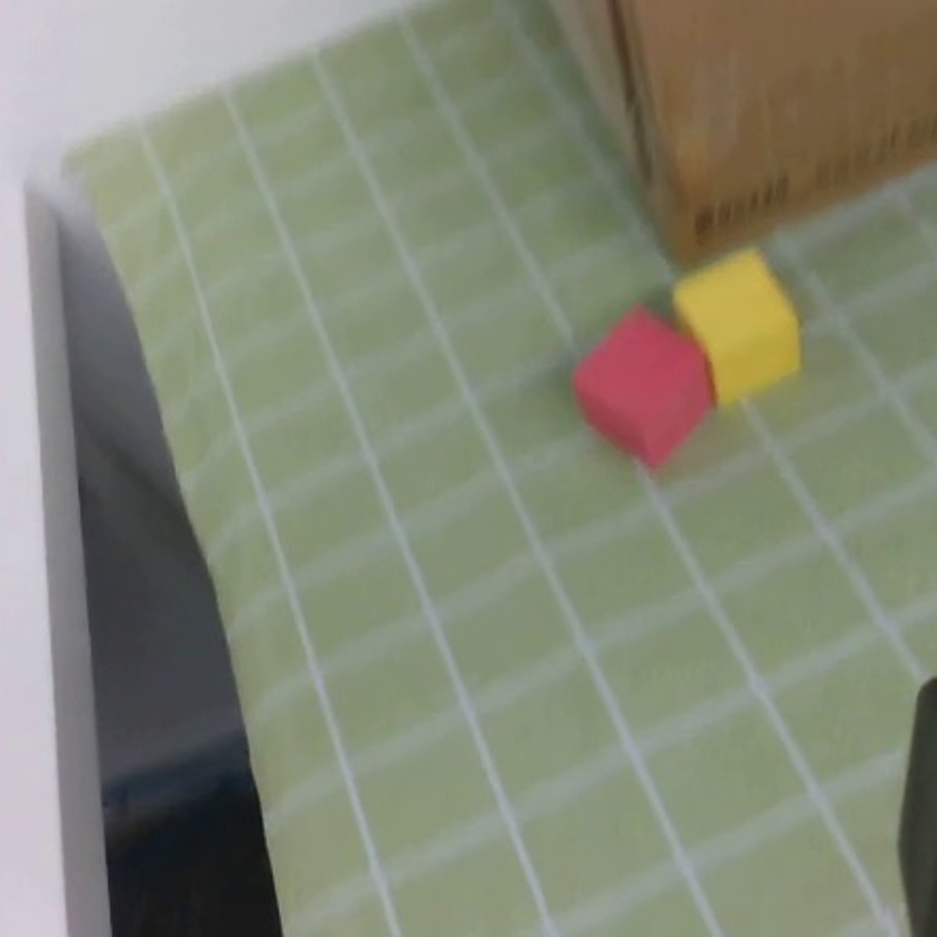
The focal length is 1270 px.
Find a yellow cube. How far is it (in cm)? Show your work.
Position in the image: (732, 303)
Endpoints: (713, 266), (769, 383)
Size in pixels = √((769 - 713)² + (383 - 266)²) = 130 px
Actual size ≈ 5.0 cm
Depth = focal length × actual size / size in pixels = 1270 × 5.0 / 130 = 48.8 cm
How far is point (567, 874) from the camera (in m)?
0.42
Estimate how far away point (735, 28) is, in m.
0.43
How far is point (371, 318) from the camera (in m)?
0.56
